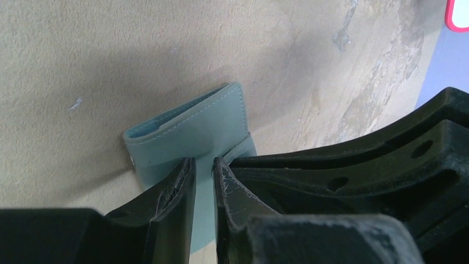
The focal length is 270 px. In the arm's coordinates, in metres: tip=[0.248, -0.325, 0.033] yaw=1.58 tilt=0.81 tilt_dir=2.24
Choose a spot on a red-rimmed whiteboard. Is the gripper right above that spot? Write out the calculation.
Red-rimmed whiteboard: at (459, 18)
Where the gripper would land: (180, 147)
Offset right in the picture: about 0.356 m
Offset up in the picture: about 0.075 m
Picture right, in the arm's axes = (cos(yaw), sin(yaw)) = (cos(1.58), sin(1.58)) = (-0.009, 1.000)
Picture up, in the arm's axes = (-sin(yaw), cos(yaw)) = (-1.000, -0.009)
Move = offset right * picture right + offset up * picture up = 0.356 * (-0.009, 1.000) + 0.075 * (-1.000, -0.009) = (-0.078, 0.355) m
Goal = tip + move = (0.248, -0.325) + (-0.078, 0.355) = (0.170, 0.030) m
Distance to move = sqrt((-0.078)^2 + 0.355^2) = 0.363 m
Lined up (within 0.02 m)? 0.363 >= 0.02, so no
